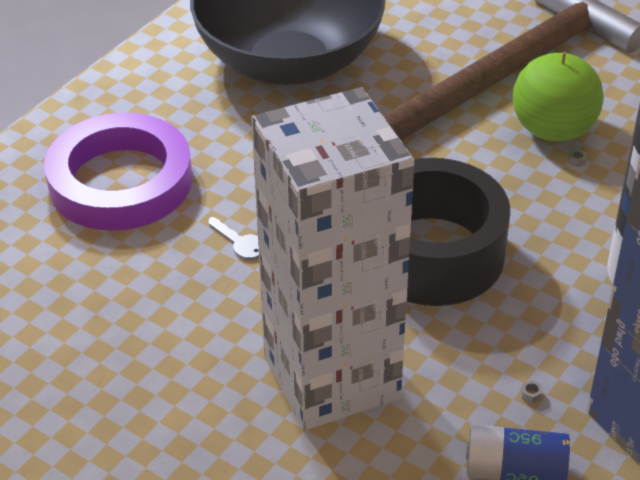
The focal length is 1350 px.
camera depth of the nut at <577, 158> = 106 centimeters.
sensor-to-battery at <517, 454> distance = 83 centimeters.
pixel <142, 191> distance to camera = 101 centimeters.
range to pixel <433, 114> = 109 centimeters.
